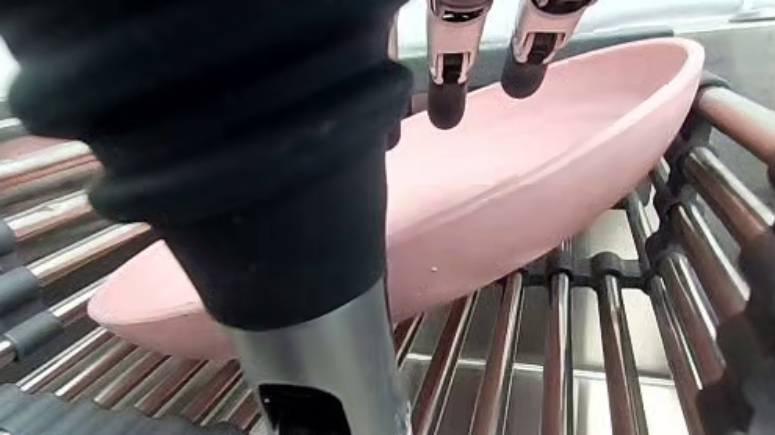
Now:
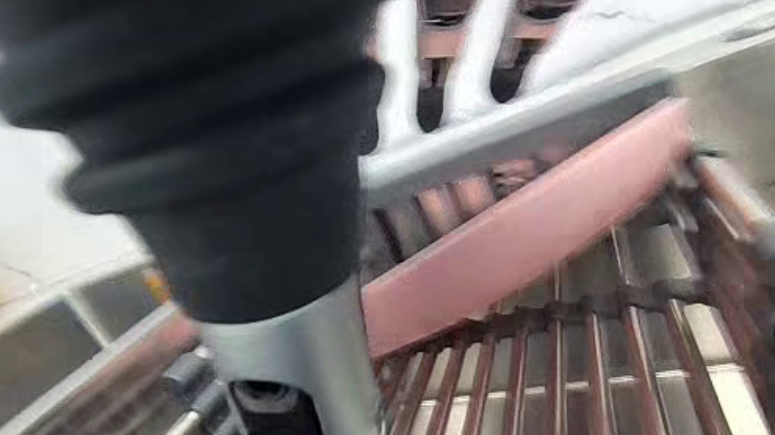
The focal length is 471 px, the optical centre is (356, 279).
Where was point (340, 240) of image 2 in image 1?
on the gripper
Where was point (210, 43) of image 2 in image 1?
on the gripper
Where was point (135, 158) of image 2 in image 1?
on the gripper
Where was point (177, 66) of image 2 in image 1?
on the gripper
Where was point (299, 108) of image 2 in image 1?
on the gripper
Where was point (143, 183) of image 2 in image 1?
on the gripper
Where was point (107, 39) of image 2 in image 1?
on the gripper
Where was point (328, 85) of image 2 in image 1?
on the gripper
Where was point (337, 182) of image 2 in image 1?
on the gripper
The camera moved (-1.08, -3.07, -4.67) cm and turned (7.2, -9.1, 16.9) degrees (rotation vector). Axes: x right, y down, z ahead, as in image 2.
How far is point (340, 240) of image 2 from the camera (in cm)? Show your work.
In image 1: it moves with the camera, so can't triangulate
Depth by eye ≈ 6.8 cm
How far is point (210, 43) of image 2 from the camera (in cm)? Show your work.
In image 1: it moves with the camera, so can't triangulate
Depth by eye ≈ 4.4 cm
